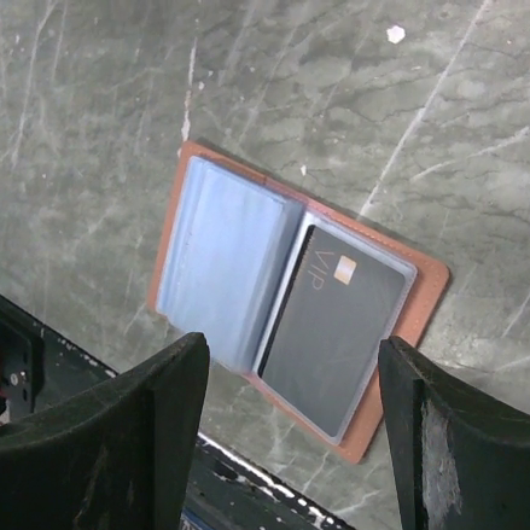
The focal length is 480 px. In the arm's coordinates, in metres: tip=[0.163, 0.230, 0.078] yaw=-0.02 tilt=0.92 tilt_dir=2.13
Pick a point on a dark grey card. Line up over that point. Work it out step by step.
Dark grey card: pixel (345, 295)
Spot straight below the gripper: (389, 309)
Error right in the picture ≈ -0.021 m
Error up in the picture ≈ 0.004 m
Picture right, in the arm's axes = (cos(yaw), sin(yaw)) = (cos(-0.02), sin(-0.02)) = (1.000, -0.020)
Picture up, in the arm's axes = (-sin(yaw), cos(yaw)) = (0.020, 1.000)
Move = error right × picture right + error up × picture up = -0.021 × (1.000, -0.020) + 0.004 × (0.020, 1.000) = (-0.021, 0.004) m
Goal = tip + move = (0.163, 0.230) + (-0.021, 0.004) = (0.142, 0.234) m
Distance to move = √((-0.021)² + 0.004²) = 0.021 m
Lined up already (within 0.02 m)? 0.021 ≥ 0.02, so no
